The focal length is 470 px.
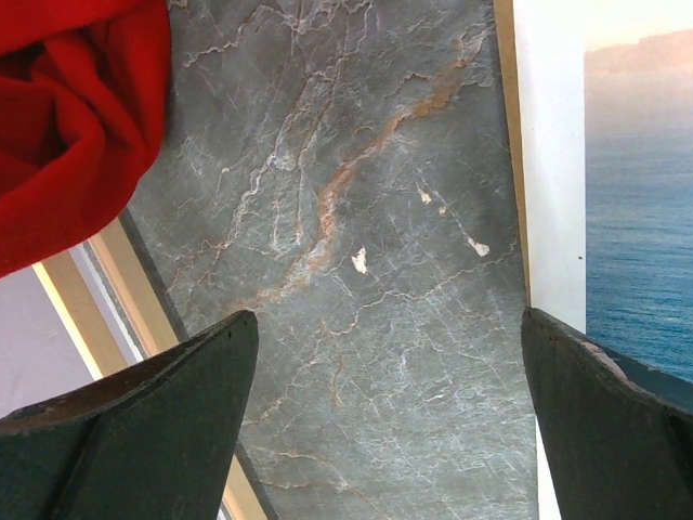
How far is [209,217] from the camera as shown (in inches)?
8.49

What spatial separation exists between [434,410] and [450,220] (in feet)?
0.26

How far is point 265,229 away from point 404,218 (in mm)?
66

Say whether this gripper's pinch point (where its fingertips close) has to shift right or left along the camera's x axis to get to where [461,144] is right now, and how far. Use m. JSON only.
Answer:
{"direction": "right", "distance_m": 0.022}

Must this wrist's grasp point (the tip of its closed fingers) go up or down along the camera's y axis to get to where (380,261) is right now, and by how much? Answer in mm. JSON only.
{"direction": "up", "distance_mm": 19}

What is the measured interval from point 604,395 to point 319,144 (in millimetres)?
123

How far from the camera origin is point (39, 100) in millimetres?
159

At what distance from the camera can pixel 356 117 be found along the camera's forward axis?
0.16 m

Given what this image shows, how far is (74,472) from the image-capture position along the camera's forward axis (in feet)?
0.22

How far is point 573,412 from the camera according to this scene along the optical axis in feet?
0.33

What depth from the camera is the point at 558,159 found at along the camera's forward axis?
12.4 cm

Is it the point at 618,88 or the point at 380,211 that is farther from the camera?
the point at 380,211

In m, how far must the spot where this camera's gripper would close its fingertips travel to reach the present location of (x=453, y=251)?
0.03

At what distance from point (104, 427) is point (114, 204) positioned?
0.355 ft

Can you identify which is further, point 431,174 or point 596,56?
point 431,174

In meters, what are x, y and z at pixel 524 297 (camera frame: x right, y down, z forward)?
(0.058, 0.012, 0.147)

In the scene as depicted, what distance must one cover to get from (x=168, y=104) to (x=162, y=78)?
15 millimetres

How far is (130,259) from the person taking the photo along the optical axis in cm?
24.7

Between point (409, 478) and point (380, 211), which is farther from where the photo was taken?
point (409, 478)

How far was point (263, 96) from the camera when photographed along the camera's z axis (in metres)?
0.17

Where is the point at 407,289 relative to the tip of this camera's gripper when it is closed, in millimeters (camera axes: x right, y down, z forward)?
(9, -8, 22)

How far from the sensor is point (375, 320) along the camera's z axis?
184 millimetres

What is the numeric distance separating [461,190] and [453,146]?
0.01 meters

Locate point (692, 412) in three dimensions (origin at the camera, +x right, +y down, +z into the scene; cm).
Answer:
(5.1, 2.2, 6.3)

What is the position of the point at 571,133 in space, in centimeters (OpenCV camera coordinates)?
(6.0, -3.4, 12.0)

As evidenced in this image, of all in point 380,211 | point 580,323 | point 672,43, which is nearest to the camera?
point 672,43

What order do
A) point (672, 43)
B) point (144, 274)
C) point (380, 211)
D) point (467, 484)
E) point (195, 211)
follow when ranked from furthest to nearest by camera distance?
point (144, 274) → point (195, 211) → point (467, 484) → point (380, 211) → point (672, 43)
